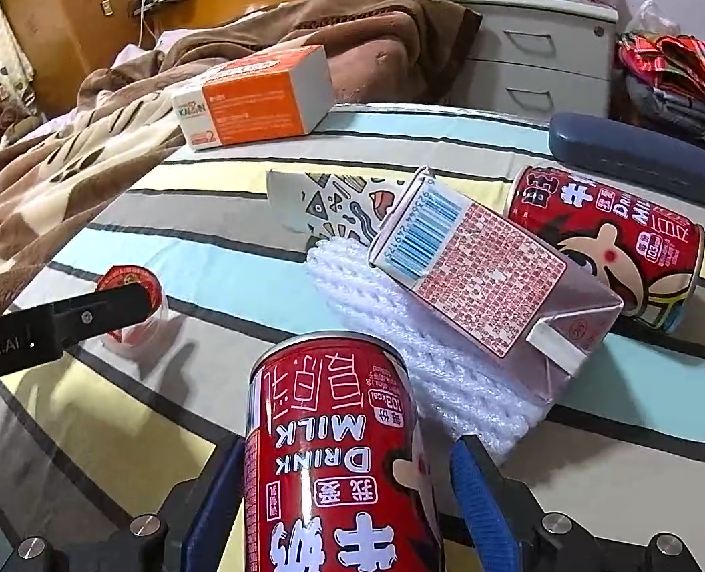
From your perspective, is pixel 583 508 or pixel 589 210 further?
pixel 589 210

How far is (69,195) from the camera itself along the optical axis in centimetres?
45.8

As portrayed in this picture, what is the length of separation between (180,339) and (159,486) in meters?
0.075

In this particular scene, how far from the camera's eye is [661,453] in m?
0.108

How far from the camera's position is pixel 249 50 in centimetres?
86.1

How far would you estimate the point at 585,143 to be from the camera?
0.231 m

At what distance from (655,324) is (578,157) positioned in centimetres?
15.1

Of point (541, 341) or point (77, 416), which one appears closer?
point (541, 341)

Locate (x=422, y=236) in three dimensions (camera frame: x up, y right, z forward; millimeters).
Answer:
(14, 19, 113)

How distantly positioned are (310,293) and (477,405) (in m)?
0.104

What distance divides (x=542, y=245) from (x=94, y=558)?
131 millimetres

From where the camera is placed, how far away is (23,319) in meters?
0.099

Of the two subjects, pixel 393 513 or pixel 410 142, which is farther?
pixel 410 142

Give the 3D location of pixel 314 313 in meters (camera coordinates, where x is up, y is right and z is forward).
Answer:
(-0.012, -0.017, 0.184)

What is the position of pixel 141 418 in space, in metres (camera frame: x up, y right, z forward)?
(-0.055, -0.093, 0.155)

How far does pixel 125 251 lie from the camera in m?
0.258

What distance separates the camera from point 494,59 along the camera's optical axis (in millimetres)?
762

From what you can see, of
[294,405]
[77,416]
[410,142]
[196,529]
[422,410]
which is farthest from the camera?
[410,142]

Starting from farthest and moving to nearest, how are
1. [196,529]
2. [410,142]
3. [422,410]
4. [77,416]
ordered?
[410,142] → [77,416] → [422,410] → [196,529]

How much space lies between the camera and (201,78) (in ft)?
1.085

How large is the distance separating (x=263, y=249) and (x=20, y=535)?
19.9 cm

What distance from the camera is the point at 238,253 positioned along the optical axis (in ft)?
0.745

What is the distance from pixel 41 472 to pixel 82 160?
61.1 centimetres
